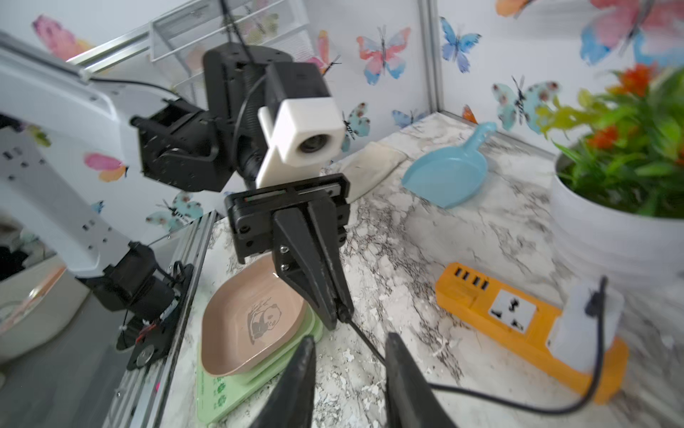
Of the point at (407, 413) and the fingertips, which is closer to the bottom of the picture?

The point at (407, 413).

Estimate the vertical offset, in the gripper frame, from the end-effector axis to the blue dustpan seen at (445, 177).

2.5 in down.

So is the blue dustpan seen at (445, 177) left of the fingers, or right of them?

Right.

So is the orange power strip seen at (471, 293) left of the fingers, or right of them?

Right.

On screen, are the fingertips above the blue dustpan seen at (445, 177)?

No.

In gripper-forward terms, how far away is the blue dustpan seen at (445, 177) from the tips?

15.3 in.

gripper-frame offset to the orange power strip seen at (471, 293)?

5.6 in right, 4.3 in down, 5.6 in forward.

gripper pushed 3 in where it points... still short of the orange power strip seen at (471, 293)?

Yes.

